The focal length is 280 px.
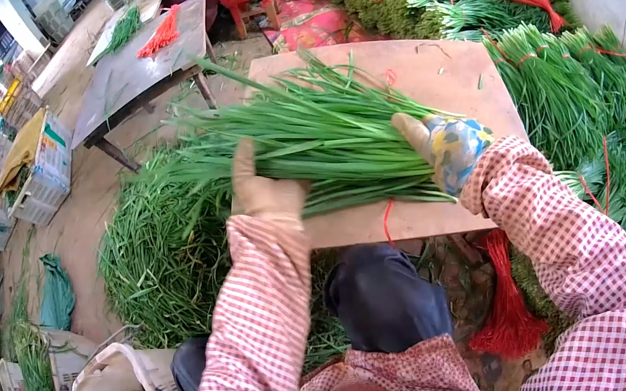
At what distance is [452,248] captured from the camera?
2.529 feet

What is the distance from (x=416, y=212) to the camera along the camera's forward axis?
437 millimetres

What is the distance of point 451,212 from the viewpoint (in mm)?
422

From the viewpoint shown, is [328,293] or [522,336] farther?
[522,336]

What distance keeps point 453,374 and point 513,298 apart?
1.599 feet

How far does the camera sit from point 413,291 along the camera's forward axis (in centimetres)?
35.9

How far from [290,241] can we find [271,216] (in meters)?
0.041

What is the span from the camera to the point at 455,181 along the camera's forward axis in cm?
26.7

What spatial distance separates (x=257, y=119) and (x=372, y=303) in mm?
291

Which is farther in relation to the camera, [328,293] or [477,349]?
[477,349]

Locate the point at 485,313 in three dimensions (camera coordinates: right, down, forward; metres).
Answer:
(0.501, 0.346, 0.662)

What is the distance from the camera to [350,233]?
446 millimetres

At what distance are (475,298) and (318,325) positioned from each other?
472 millimetres

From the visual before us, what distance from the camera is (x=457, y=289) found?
2.361ft

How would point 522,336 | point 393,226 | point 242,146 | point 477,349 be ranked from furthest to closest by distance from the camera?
point 477,349, point 522,336, point 393,226, point 242,146

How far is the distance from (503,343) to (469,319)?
0.134m

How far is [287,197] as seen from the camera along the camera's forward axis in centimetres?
35.0

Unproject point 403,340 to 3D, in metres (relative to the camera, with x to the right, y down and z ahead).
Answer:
(0.120, 0.200, 0.335)

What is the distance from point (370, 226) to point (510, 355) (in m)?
0.629

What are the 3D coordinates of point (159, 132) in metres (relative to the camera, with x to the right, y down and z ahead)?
(-0.763, -0.317, 1.214)

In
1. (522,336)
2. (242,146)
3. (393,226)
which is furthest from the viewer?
(522,336)

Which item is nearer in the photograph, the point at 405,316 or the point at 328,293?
the point at 405,316

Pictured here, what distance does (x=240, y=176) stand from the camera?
340 mm
